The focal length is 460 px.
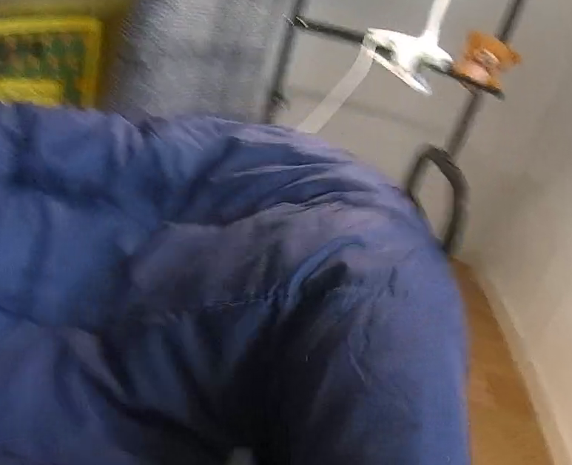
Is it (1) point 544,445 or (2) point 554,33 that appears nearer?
(1) point 544,445

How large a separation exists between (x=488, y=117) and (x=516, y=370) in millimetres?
690

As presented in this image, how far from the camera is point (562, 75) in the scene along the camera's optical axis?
108.2 centimetres

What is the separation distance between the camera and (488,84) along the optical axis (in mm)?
714

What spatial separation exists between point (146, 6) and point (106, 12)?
33.4 cm

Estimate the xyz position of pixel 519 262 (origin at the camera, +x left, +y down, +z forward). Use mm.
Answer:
(-634, 59, 1144)

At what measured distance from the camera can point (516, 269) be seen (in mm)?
1150

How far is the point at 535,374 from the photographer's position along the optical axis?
0.947 m

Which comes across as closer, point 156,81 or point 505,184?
point 156,81

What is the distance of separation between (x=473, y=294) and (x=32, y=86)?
1223 millimetres

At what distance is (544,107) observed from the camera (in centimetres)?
114.1

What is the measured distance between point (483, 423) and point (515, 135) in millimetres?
816

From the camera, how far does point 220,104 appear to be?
0.641 meters

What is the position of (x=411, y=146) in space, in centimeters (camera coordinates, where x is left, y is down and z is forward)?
(-33.5, -24.6, 121.6)

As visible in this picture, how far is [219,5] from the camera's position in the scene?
543 millimetres

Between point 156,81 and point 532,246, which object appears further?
point 532,246

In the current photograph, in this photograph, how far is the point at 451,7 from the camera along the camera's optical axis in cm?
89.6

